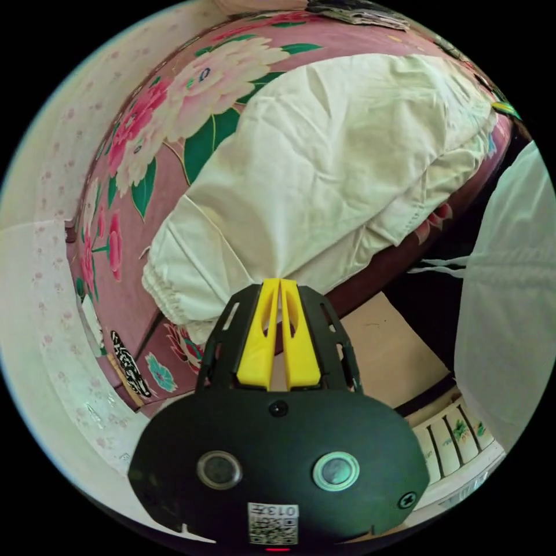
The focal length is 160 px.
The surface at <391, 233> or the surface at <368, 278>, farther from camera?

surface at <368, 278>

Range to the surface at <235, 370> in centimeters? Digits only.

6

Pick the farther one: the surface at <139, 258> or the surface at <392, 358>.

surface at <392, 358>

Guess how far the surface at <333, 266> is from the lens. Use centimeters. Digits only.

19

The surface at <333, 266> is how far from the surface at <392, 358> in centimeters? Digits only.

113

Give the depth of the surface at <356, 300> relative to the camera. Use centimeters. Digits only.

22

